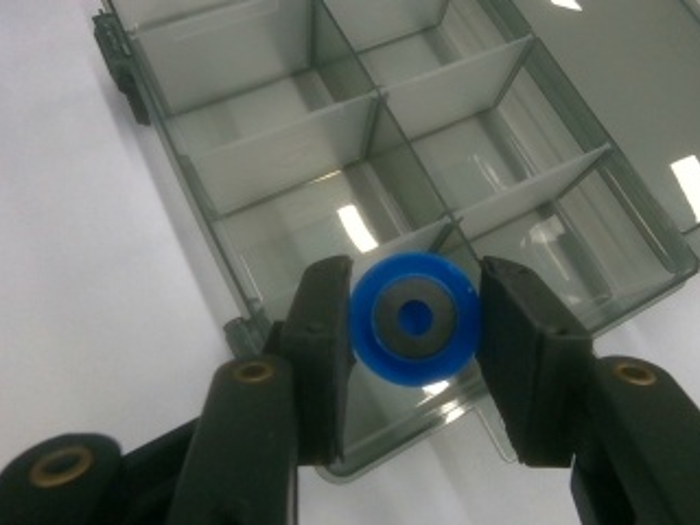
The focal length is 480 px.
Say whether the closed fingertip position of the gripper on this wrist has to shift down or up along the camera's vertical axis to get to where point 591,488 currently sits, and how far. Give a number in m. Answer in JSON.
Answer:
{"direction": "down", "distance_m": 0.025}

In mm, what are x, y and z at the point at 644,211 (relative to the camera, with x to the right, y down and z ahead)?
(99, -17, 154)

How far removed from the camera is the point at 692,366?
17.6 centimetres

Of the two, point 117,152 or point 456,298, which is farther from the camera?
point 117,152

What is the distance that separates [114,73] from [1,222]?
0.07 meters

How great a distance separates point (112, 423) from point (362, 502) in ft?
0.27

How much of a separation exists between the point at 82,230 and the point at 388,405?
124 mm

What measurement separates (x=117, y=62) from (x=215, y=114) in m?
0.04

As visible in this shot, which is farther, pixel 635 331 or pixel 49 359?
pixel 635 331

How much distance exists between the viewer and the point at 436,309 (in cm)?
8.5

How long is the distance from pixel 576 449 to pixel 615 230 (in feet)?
0.48

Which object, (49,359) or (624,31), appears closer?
(49,359)

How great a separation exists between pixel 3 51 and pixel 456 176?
187 mm

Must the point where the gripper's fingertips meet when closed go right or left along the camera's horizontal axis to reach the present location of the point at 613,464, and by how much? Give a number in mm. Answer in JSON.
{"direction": "right", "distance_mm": 19}

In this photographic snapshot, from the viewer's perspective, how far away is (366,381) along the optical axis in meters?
0.16

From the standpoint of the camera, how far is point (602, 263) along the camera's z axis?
7.28 inches

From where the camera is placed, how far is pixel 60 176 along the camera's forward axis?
0.18m

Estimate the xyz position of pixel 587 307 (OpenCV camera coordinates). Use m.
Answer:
(0.092, 0.017, 0.179)

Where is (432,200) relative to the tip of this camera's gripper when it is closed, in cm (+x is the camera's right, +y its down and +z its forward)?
(1.2, -2.6, 3.6)

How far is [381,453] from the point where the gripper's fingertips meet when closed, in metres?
0.04

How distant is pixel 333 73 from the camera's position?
0.598 feet

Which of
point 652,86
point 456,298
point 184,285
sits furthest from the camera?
point 652,86

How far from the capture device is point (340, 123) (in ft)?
0.51

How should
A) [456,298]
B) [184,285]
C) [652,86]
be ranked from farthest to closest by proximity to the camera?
[652,86] > [184,285] > [456,298]

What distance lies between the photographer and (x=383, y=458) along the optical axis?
0.12 meters

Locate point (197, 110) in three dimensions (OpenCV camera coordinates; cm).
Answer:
(-6.0, -6.0, 19.1)

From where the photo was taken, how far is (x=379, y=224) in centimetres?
18.2
